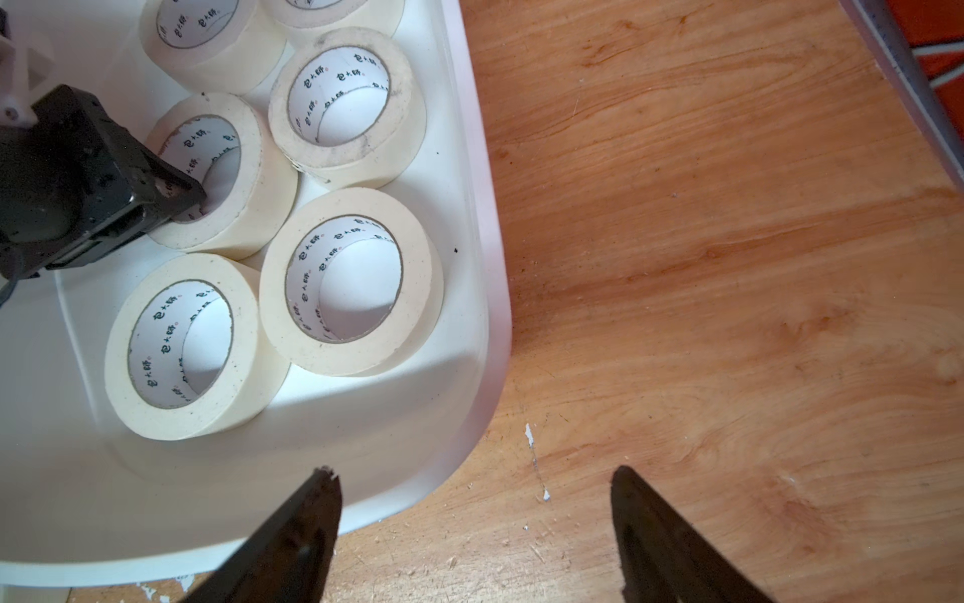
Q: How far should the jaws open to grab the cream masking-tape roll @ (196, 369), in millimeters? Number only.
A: 98
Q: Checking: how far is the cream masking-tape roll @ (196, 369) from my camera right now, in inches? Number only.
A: 8.2
